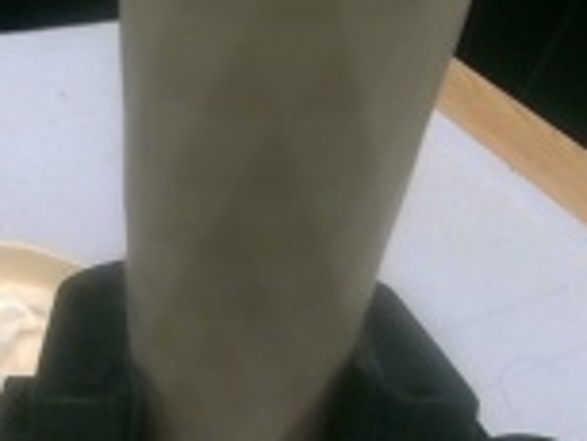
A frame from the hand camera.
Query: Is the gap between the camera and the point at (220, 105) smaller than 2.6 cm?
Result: nope
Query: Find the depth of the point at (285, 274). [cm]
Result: 7.2 cm
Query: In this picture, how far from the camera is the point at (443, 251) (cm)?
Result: 39.7 cm
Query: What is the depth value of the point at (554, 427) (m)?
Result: 0.324 m
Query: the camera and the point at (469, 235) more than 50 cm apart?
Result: nope
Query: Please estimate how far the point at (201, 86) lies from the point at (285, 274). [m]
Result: 0.018 m
